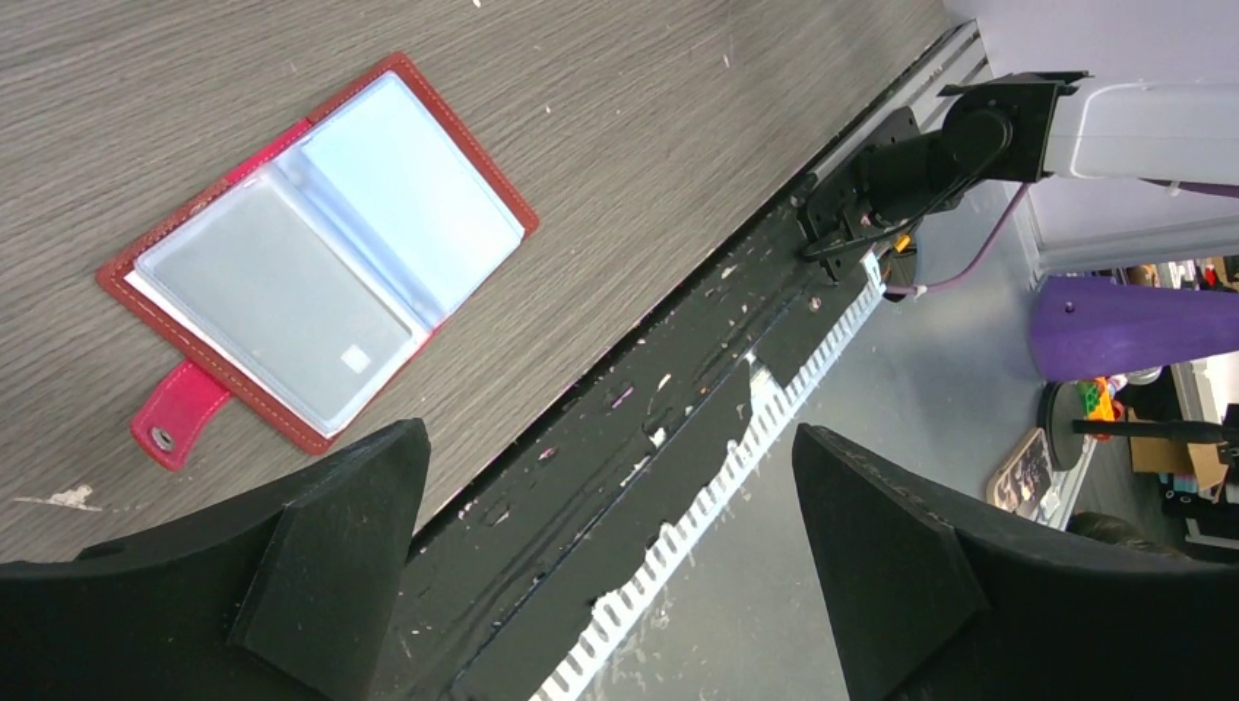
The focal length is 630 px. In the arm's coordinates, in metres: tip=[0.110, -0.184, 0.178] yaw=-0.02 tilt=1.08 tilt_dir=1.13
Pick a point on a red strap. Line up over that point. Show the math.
Red strap: pixel (187, 400)
Where the gripper would land: (382, 411)
Gap right in the picture ≈ -0.074 m
Gap up in the picture ≈ 0.006 m
Picture right, in the arm's axes = (cos(yaw), sin(yaw)) = (cos(-0.02), sin(-0.02)) = (1.000, -0.020)
Picture up, in the arm's axes = (-sin(yaw), cos(yaw)) = (0.020, 1.000)
Move = gap right × picture right + gap up × picture up = -0.074 × (1.000, -0.020) + 0.006 × (0.020, 1.000) = (-0.074, 0.007) m
Target = tip + move = (0.110, -0.184) + (-0.074, 0.007) = (0.036, -0.177) m
Distance to move = √((-0.074)² + 0.007²) = 0.074 m
Lined up to begin with (within 0.02 m)? 0.074 ≥ 0.02, so no
